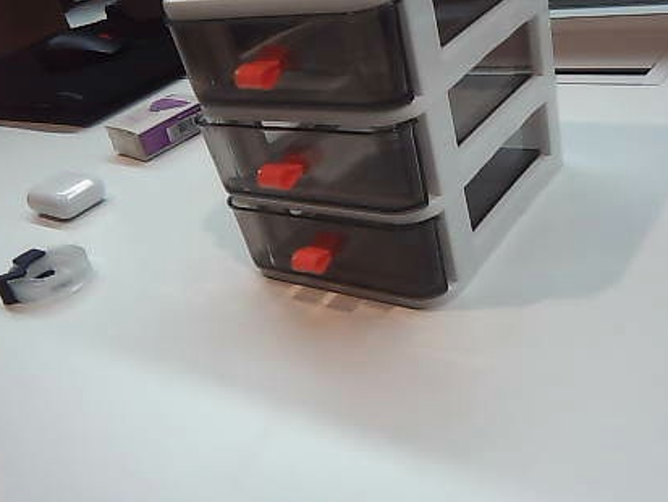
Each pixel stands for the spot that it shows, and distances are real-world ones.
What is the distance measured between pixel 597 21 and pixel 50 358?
53.8 cm

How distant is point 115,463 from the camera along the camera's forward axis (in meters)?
0.331

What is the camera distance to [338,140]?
336 mm

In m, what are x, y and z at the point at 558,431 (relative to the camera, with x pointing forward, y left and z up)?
(0.281, -0.087, -0.070)

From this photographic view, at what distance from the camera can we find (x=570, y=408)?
0.948ft

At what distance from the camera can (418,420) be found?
0.999 feet

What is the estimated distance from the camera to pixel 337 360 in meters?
0.351

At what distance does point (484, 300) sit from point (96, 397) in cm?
19.9

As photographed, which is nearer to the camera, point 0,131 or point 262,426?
point 262,426

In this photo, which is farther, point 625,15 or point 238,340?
point 625,15

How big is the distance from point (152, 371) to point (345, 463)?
13.2cm

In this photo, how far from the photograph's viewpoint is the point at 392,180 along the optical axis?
33.3 cm

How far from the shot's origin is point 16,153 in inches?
29.19

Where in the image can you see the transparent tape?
(42, 274)

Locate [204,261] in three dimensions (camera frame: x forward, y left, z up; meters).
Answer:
(0.466, 0.081, -0.007)

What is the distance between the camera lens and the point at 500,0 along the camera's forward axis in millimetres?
380

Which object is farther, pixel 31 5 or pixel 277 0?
pixel 31 5

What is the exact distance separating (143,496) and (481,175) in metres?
0.225
